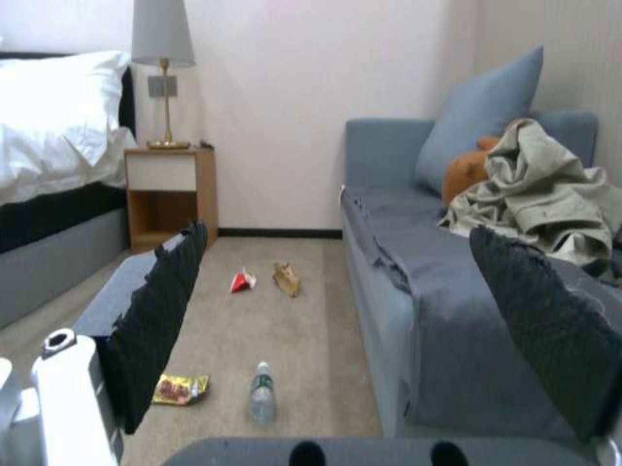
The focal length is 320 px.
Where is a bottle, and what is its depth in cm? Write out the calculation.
Location: (262, 387)
Opposite edges: (262, 362), (262, 424)
Apparent size = 424 − 362 = 62 px
True size ≈ 15.4 cm
Distance from the camera = focal length × true size ÷ apparent size = 320 × 15.4 ÷ 62 = 79.5 cm
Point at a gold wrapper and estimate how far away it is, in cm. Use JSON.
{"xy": [173, 390], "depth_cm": 84.1}
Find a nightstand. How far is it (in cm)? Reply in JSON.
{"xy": [172, 183], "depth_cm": 171.3}
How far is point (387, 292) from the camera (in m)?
0.64
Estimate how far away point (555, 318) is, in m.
0.08
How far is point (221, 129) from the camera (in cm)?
200.8
